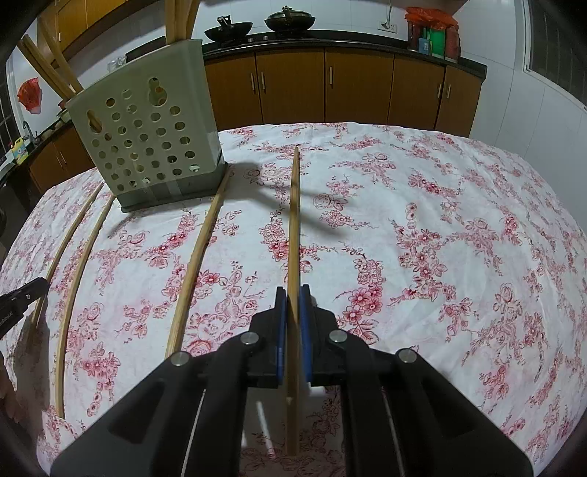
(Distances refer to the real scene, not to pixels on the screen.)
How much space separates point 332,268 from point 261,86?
1.31m

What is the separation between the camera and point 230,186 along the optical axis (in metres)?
0.21

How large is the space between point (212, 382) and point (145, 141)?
190 mm

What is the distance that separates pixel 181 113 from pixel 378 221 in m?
0.18

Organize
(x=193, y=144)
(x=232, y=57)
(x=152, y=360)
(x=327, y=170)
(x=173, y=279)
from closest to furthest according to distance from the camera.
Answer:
(x=152, y=360), (x=173, y=279), (x=193, y=144), (x=327, y=170), (x=232, y=57)

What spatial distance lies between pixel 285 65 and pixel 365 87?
48.4cm

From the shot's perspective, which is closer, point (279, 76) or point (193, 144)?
point (193, 144)

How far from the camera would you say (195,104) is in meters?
0.14

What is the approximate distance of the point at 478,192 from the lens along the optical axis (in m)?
0.20

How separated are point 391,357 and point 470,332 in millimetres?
90

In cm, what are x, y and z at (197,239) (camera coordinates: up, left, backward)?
(0.0, 7.3, -16.5)

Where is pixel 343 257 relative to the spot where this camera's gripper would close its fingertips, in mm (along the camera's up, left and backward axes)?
(24, -34, -22)

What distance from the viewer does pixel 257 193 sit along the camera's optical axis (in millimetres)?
202

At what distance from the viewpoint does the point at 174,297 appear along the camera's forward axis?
5.37 inches

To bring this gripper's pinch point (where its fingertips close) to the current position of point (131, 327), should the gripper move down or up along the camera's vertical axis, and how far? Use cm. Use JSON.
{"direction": "down", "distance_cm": 2.5}

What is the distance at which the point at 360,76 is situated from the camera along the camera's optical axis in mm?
1018

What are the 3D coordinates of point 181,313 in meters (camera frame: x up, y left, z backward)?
(-0.047, 0.070, -0.125)

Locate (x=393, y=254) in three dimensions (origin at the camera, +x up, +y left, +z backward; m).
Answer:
(-0.010, -0.072, -0.150)

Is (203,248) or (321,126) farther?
(321,126)

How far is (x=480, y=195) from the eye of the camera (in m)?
0.19

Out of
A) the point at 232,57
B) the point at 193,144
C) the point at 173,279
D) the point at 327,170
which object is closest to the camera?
the point at 173,279

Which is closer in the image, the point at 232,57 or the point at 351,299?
the point at 351,299

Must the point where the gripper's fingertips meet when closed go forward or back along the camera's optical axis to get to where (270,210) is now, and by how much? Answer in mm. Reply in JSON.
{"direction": "forward", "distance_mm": 57}

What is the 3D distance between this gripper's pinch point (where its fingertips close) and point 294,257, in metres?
0.03

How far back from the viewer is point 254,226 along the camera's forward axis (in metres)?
0.17

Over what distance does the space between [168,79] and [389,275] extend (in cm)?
21.1

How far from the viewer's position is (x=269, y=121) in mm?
1250
